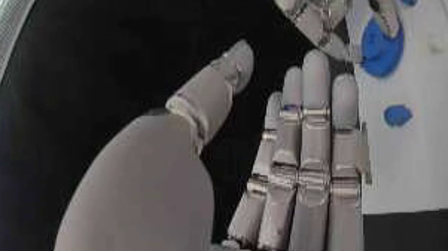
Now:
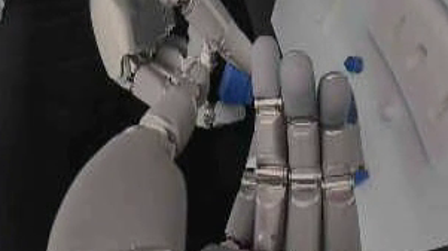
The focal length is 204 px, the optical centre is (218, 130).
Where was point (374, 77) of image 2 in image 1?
[426, 8]
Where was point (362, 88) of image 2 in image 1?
[415, 17]
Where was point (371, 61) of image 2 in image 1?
out of view
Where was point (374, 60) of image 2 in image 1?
out of view
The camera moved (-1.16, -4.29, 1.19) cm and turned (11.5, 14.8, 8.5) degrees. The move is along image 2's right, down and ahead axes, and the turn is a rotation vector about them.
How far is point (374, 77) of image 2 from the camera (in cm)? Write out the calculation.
In image 1: (426, 8)
Lens distortion: too large to triangulate
Depth by eye ≈ 15.7 cm
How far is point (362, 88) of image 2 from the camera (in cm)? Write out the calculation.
In image 1: (415, 17)
Lens distortion: too large to triangulate
Depth by eye ≈ 17.6 cm
